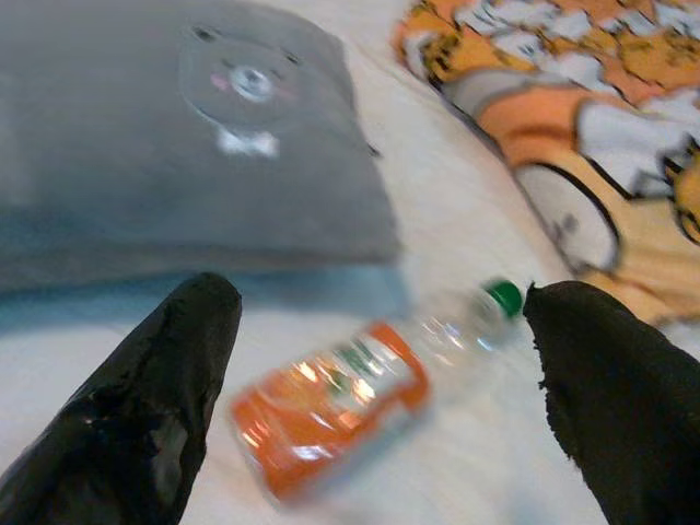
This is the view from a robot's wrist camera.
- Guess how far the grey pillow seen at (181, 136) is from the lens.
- Around 23.1 cm
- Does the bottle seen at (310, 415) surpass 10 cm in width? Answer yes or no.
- No
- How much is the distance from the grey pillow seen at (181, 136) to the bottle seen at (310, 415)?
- Around 15.5 cm
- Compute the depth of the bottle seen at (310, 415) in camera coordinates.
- Around 21.8 cm
